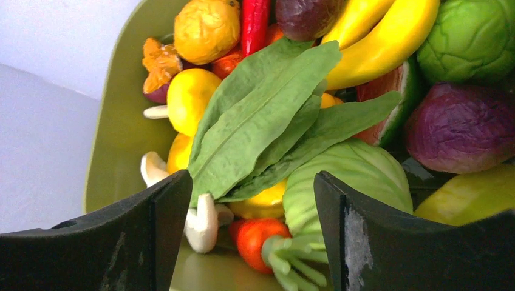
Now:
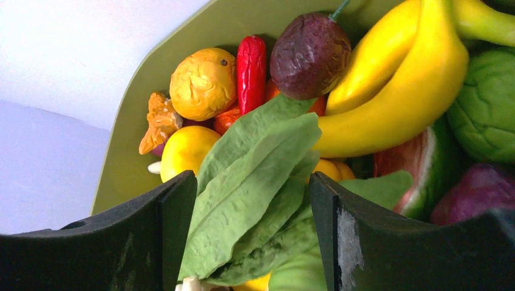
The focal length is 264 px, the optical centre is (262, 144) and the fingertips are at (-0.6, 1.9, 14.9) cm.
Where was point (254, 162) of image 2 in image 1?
[276, 87]
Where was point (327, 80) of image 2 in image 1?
[326, 20]
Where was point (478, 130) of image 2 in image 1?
[437, 57]
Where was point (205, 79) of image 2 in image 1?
[216, 17]
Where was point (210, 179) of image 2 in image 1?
[219, 114]
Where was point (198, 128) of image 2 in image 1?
[201, 71]
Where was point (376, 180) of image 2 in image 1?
[371, 101]
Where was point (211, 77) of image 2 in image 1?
[221, 15]
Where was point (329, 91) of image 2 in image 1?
[324, 32]
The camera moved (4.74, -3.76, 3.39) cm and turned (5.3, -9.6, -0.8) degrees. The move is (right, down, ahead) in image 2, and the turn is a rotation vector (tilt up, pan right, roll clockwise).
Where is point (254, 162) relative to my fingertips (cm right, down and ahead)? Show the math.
Match in image 1: (276, 87)
Lens distortion: small
Corrected for the turn = (276, 87) rotated by (-5.3, 9.6, 0.8) degrees = (321, 112)
Disparity in x = 321 - 254 = 67 px
Pixels from centre = 321 - 262 = 59 px
Depth = (focal length * move right - pixels from centre * move ahead) / disparity = (264 * 4.74 - 59 * 3.39) / 67 = (1251.36 - 200.01) / 67 = 1051.35 / 67 = 15.7 cm
Right of the camera = (x - centre x) * depth / focal length = (254 - 262) * 15.7 / 264 = -0.5 cm
Down from the camera = (y - centre y) * depth / focal length = (162 - 144) * 15.7 / 264 = 1.1 cm
Offset = (right, down, depth) - fingertips = (-0.5, 1.1, 15.7) - (-0.6, 1.9, 14.9) = (0.1, -0.8, 0.8) cm
Between the fingers? maybe
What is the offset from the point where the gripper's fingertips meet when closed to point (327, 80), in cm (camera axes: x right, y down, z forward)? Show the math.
Match in image 1: (326, 20)
Lens distortion: small
Corrected for the turn = (326, 20) rotated by (-5.3, 9.6, 0.8) degrees = (373, 44)
Disparity in x = 373 - 327 = 46 px
Pixels from centre = 373 - 262 = 111 px
Depth = (focal length * move right - pixels from centre * move ahead) / disparity = (264 * 4.74 - 111 * 3.39) / 46 = (1251.36 - 376.29) / 46 = 875.07 / 46 = 19.0 cm
Right of the camera = (x - centre x) * depth / focal length = (327 - 262) * 19.0 / 264 = 4.7 cm
Down from the camera = (y - centre y) * depth / focal length = (80 - 144) * 19.0 / 264 = -4.6 cm
Offset = (right, down, depth) - fingertips = (4.7, -4.6, 19.0) - (-0.6, 1.9, 14.9) = (5.3, -6.5, 4.1) cm
Between the fingers? no
